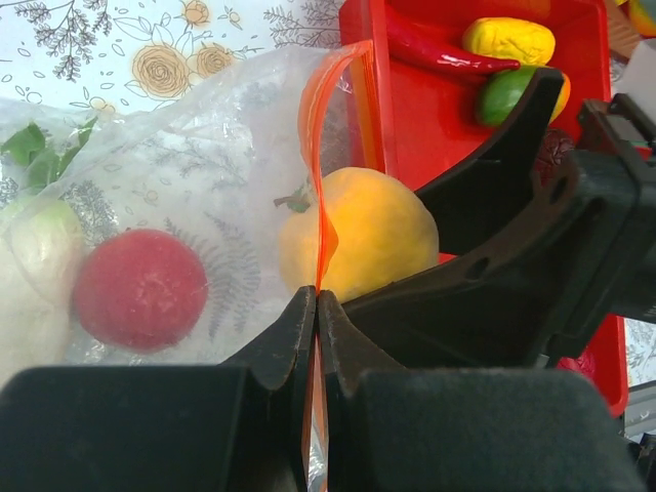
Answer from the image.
**Question:** I'd like the distance from the camera to the surface at (262, 24). (Unit: centimeters)
**Answer:** 32.8 cm

**Question:** How far back from the lens is the surface at (201, 359)? (Unit: centimeters)
**Answer:** 30.7 cm

**Question:** What is the depth value of the surface at (426, 133)? (Unit: centimeters)
**Answer:** 39.6 cm

**Question:** Estimate the camera's range to the surface at (220, 19). (Unit: centimeters)
**Answer:** 31.3 cm

**Question:** Is the surface at (532, 37) less than 60 cm away from where the picture was taken? Reply YES or NO.
**Answer:** YES

**Question:** How far does the surface at (377, 312) lie from the point of view of this shot? (Unit: centimeters)
**Answer:** 15.7 cm

